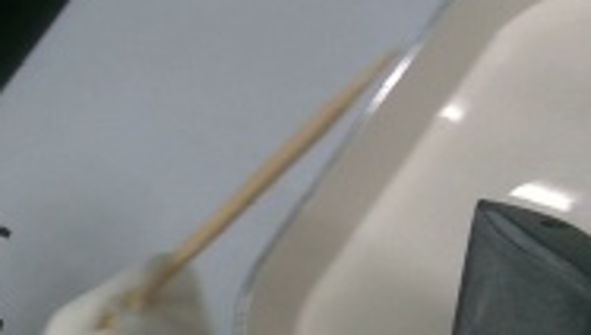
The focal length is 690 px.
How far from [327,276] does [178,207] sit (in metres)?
0.082

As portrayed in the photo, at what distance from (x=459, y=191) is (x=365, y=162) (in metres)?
0.027

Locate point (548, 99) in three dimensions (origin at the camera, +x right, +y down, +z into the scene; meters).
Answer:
(0.065, -0.017, 0.199)

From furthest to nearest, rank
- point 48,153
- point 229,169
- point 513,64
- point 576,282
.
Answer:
point 48,153, point 229,169, point 513,64, point 576,282

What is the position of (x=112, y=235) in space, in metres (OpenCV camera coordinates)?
(-0.076, 0.028, 0.276)

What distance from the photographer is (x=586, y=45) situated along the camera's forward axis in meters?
0.202

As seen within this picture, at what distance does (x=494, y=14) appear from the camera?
21.8 cm

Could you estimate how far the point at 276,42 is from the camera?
0.285 metres

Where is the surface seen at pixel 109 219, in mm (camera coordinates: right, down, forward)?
(-79, 22, 283)

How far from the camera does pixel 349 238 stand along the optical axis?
0.205 metres

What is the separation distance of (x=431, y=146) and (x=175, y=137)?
0.390 ft

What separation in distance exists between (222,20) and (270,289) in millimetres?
161

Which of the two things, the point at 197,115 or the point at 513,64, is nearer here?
the point at 513,64

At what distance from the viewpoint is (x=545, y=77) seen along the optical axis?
20.3cm

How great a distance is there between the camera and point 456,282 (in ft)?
0.600

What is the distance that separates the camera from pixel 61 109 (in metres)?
0.366

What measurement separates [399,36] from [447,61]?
37 mm

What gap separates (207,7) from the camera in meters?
0.333

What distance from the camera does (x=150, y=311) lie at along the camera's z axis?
11.4 cm

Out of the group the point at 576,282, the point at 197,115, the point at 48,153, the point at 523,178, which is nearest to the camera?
the point at 576,282

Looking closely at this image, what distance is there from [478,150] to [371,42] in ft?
0.225

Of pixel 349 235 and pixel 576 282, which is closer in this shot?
pixel 576 282

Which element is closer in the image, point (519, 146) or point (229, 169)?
point (519, 146)
